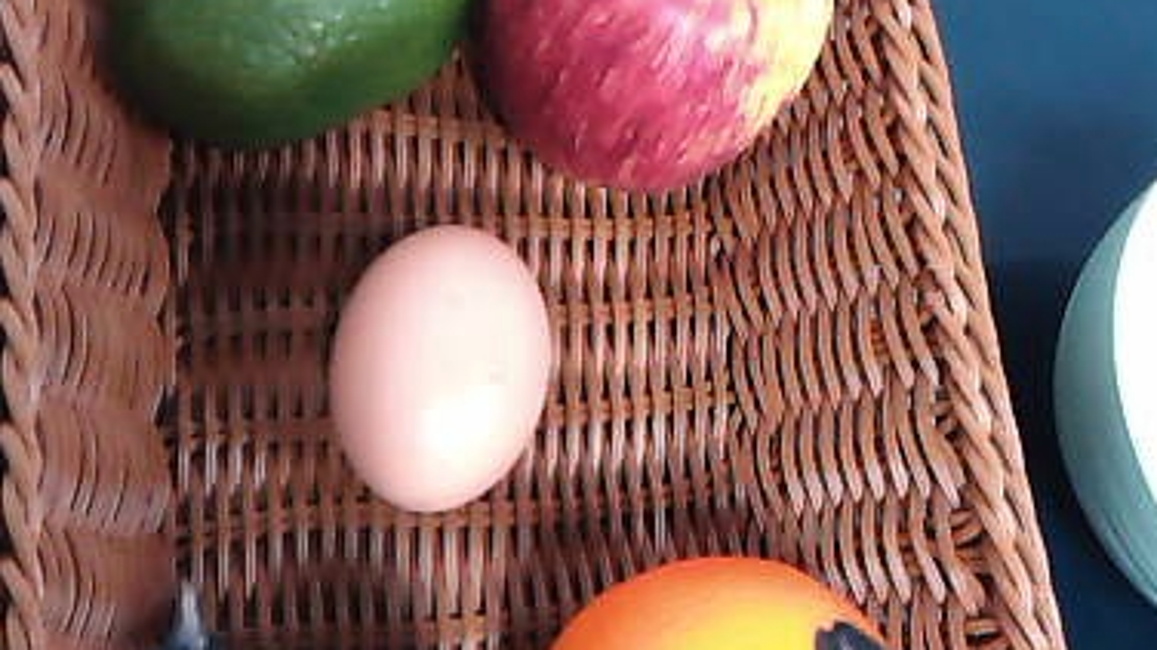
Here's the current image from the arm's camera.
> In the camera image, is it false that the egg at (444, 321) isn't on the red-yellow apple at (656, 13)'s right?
No
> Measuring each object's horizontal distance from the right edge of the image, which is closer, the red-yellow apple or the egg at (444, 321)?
The red-yellow apple
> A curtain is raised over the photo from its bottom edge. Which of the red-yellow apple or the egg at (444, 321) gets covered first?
The egg
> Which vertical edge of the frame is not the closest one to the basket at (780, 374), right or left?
Left
